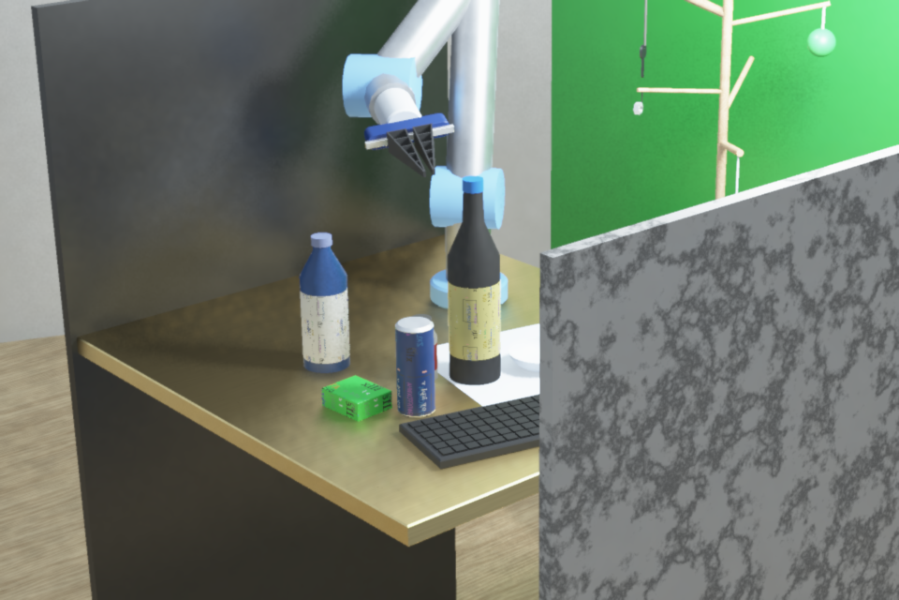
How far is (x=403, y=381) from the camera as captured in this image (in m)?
2.340

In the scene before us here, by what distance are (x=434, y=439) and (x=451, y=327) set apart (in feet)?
0.801

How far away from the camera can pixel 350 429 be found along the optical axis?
232.5cm

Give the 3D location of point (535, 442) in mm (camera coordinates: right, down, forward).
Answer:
(114, 190, 2257)

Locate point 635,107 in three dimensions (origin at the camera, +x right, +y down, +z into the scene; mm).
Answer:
(277, -287, 2523)

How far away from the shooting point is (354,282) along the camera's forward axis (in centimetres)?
287.9

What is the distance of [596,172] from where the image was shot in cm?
318.1

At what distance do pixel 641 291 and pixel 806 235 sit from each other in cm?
27.6

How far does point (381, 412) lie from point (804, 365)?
2.042 ft

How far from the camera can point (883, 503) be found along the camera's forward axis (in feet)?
7.387

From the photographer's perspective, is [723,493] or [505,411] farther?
[505,411]

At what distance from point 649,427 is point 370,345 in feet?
2.635

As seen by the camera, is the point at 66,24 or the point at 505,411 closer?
the point at 505,411

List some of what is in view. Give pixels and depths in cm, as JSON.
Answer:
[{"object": "bottle", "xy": [324, 309], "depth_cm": 247.8}]

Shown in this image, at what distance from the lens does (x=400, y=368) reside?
7.667 ft

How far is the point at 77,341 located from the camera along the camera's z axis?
2667mm

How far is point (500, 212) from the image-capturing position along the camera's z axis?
2.741 metres

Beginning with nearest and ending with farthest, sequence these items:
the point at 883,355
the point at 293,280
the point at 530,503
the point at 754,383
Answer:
the point at 754,383, the point at 883,355, the point at 293,280, the point at 530,503
